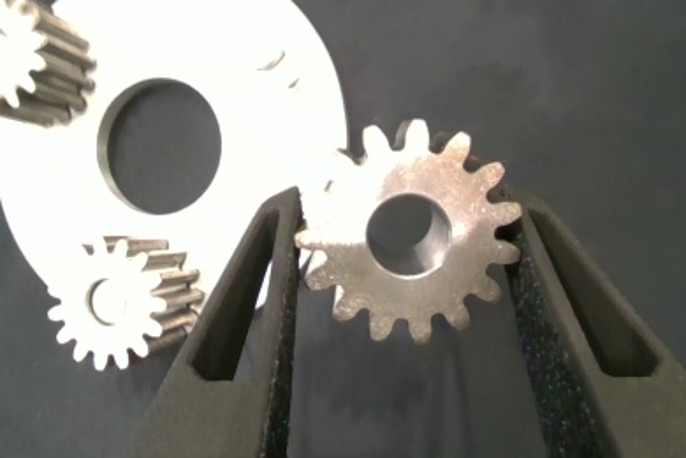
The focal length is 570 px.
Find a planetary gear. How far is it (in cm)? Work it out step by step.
Pixel: (124, 293)
Edge pixels: (58, 334), (183, 262)
Apparent size = sqrt((183 - 58)^2 + (334 - 262)^2) = 144 px
Real size ≈ 4.6 cm
Depth = focal length * real size / apparent size = 570 * 4.6 / 144 = 18.2 cm
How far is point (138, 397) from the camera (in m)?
0.216
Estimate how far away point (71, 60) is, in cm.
20.1
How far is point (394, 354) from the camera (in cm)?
19.8
